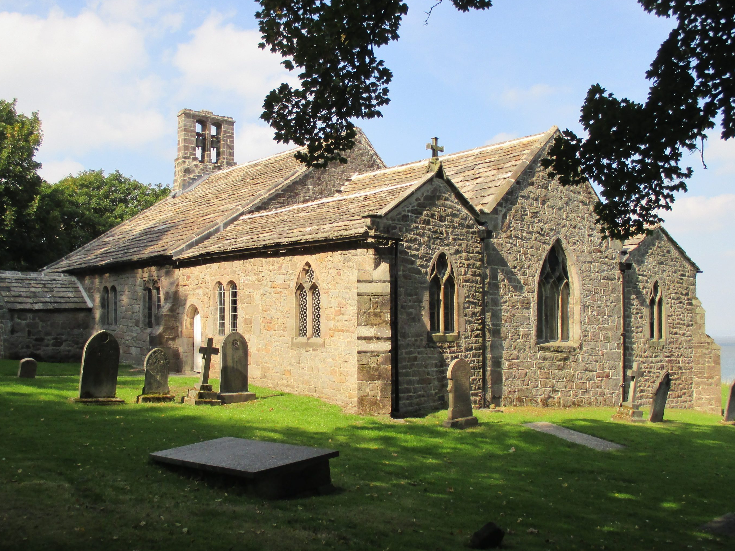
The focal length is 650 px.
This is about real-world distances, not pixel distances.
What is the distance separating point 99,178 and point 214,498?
46.4 m

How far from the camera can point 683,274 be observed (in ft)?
83.2

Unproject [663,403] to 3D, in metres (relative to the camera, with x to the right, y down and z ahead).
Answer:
(7.79, 3.39, 17.20)

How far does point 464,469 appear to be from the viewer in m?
10.3

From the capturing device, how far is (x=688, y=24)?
28.4ft

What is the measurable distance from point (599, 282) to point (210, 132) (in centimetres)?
1921

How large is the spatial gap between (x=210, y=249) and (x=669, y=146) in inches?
537

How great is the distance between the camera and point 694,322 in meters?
25.8

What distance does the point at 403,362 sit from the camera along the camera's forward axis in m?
14.9

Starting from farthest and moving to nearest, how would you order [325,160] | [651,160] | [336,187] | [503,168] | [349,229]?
[336,187] → [503,168] → [349,229] → [325,160] → [651,160]

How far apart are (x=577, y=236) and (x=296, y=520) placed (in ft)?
52.5

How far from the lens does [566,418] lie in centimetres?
1631

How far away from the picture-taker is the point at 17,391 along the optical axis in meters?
13.7

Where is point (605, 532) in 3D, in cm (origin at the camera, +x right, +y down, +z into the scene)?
(281, 304, 763)

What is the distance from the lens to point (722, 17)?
8349mm

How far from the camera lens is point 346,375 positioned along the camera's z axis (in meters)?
14.7

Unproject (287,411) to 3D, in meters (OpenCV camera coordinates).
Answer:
(-1.70, 2.90, 13.62)

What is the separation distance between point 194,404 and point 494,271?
8.71 meters

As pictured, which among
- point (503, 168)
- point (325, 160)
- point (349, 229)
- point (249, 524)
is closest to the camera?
point (249, 524)

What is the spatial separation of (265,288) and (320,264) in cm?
251

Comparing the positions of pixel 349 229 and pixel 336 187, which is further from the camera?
pixel 336 187

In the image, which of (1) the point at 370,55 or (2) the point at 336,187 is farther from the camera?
(2) the point at 336,187

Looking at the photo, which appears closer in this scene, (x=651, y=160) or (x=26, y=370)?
(x=651, y=160)
